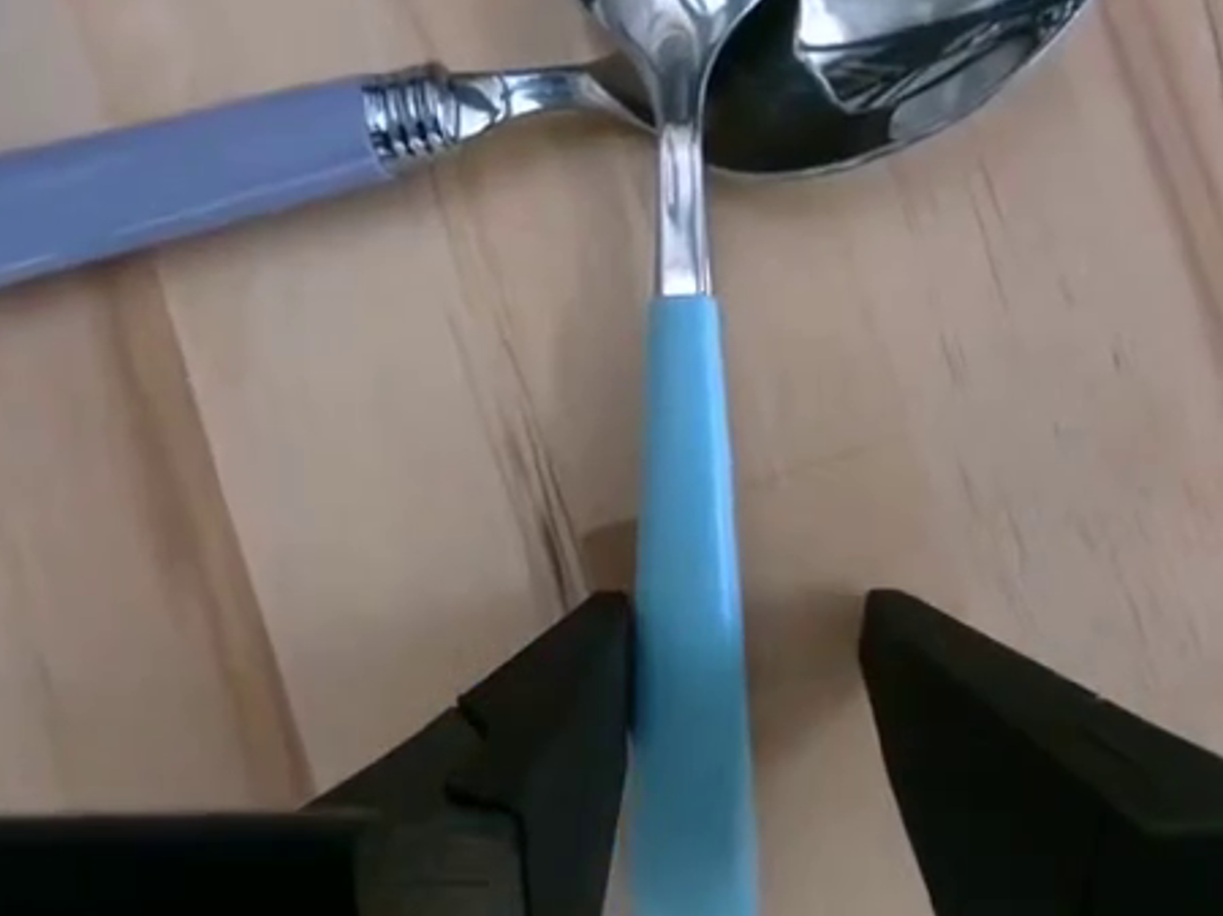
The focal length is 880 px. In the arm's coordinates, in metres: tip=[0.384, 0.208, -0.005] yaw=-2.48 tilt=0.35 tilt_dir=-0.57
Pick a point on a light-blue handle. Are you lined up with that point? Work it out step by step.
Light-blue handle: at (686, 531)
Where the gripper would land: (764, 627)
Error right in the picture ~ -0.008 m
Error up in the picture ~ 0.013 m
Picture right, in the arm's axes = (cos(yaw), sin(yaw)) = (cos(-2.48), sin(-2.48)) = (-0.789, -0.614)
Picture up, in the arm's axes = (-sin(yaw), cos(yaw)) = (0.614, -0.789)
Move = error right * picture right + error up * picture up = -0.008 * (-0.789, -0.614) + 0.013 * (0.614, -0.789) = (0.014, -0.005) m
Target = tip + move = (0.384, 0.208) + (0.014, -0.005) = (0.398, 0.203) m
Distance to move = sqrt(0.014**2 + (-0.005)**2) = 0.015 m
Lined up (within 0.02 m)? 0.015 < 0.02, so yes
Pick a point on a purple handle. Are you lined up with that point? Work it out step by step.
Purple handle: at (93, 188)
Where the gripper would land: (764, 627)
Error right in the picture ~ -0.078 m
Error up in the picture ~ 0.052 m
Picture right, in the arm's axes = (cos(yaw), sin(yaw)) = (cos(-2.48), sin(-2.48)) = (-0.789, -0.614)
Picture up, in the arm's axes = (-sin(yaw), cos(yaw)) = (0.614, -0.789)
Move = error right * picture right + error up * picture up = -0.078 * (-0.789, -0.614) + 0.052 * (0.614, -0.789) = (0.093, 0.007) m
Target = tip + move = (0.384, 0.208) + (0.093, 0.007) = (0.477, 0.215) m
Distance to move = sqrt(0.093**2 + 0.007**2) = 0.093 m
Lined up (within 0.02 m)? 0.093 >= 0.02, so no
